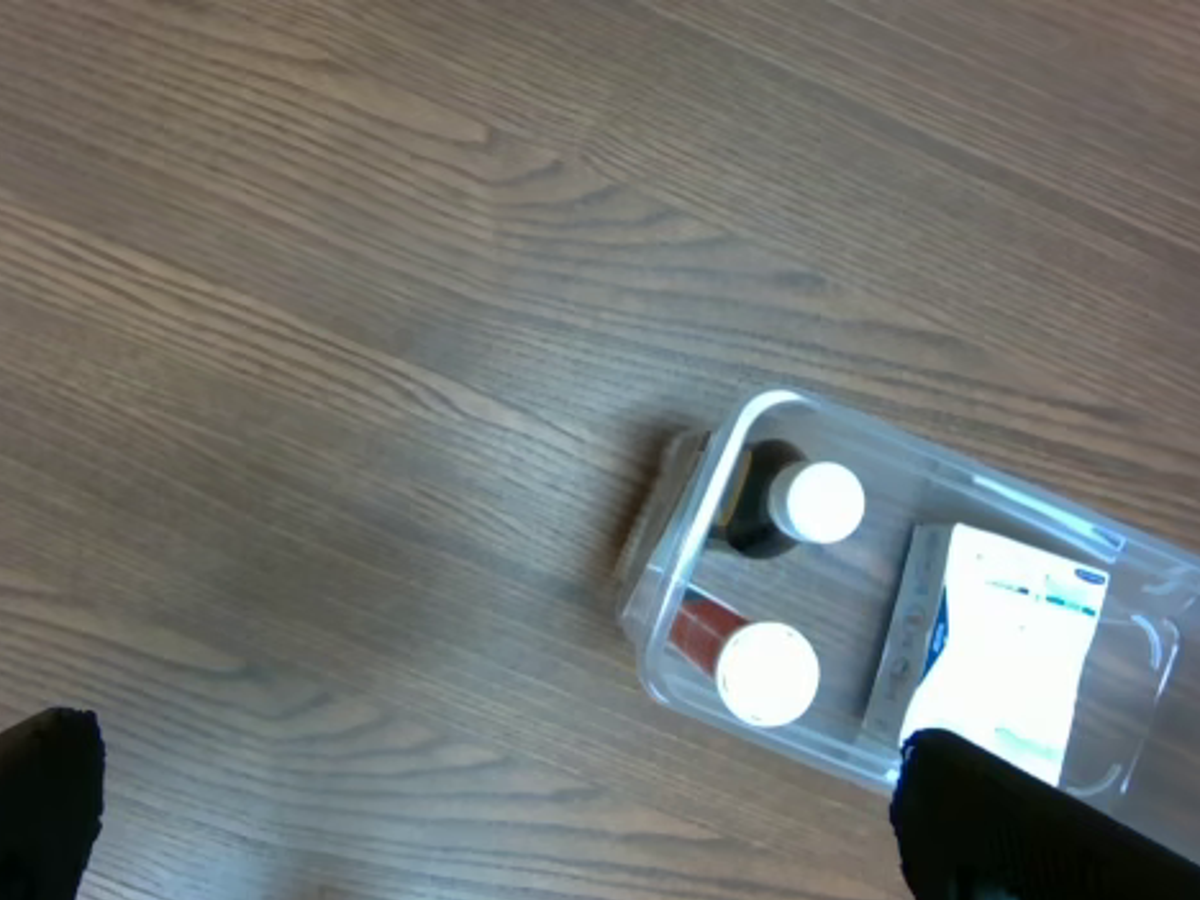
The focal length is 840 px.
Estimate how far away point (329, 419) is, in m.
0.399
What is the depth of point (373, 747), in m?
0.401
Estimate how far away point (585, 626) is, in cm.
41.1
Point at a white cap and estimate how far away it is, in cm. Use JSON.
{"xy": [814, 501], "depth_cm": 30.1}
